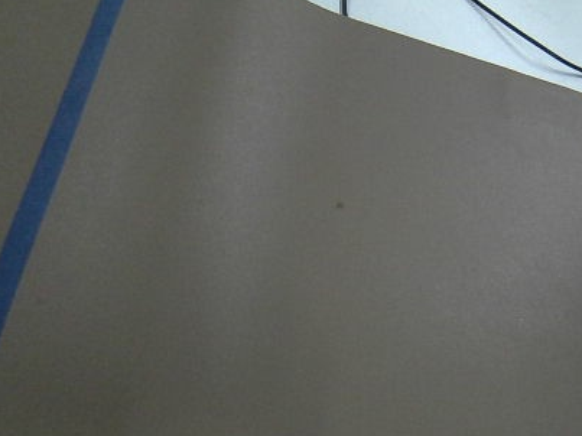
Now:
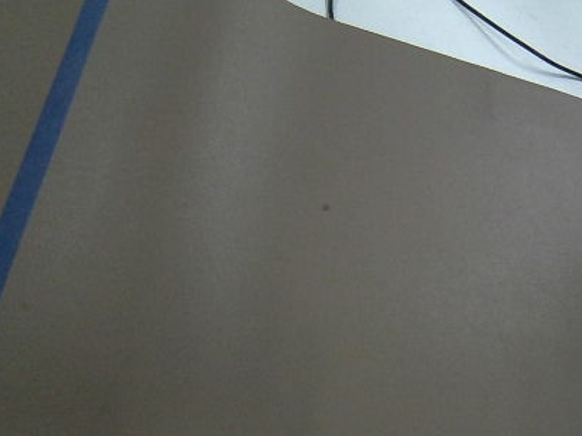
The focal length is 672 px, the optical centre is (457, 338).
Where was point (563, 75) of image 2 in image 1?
[577, 75]
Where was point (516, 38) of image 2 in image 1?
[529, 37]
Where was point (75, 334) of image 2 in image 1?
[90, 329]
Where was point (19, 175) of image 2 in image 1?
[35, 170]
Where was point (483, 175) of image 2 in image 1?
[496, 174]
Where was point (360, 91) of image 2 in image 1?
[374, 89]
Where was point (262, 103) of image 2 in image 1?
[276, 100]
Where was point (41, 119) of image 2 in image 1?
[57, 114]
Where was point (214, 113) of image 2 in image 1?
[229, 110]
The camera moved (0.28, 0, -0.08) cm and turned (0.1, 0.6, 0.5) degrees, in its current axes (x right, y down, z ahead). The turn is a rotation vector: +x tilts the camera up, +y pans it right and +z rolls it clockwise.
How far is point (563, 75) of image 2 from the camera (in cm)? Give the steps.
Match in image 1: (577, 75)
Lens distortion: small
Corrected for the turn = (577, 75) rotated by (-0.1, -0.6, -0.5) degrees = (567, 76)
Disparity in x = 567 - 563 = 4 px, too small to triangulate
Depth: about 55.8 cm
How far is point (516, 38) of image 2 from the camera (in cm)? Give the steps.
Match in image 1: (529, 37)
Lens distortion: small
Corrected for the turn = (529, 37) rotated by (-0.1, -0.6, -0.5) degrees = (519, 38)
Disparity in x = 519 - 516 = 3 px, too small to triangulate
Depth: about 55.4 cm
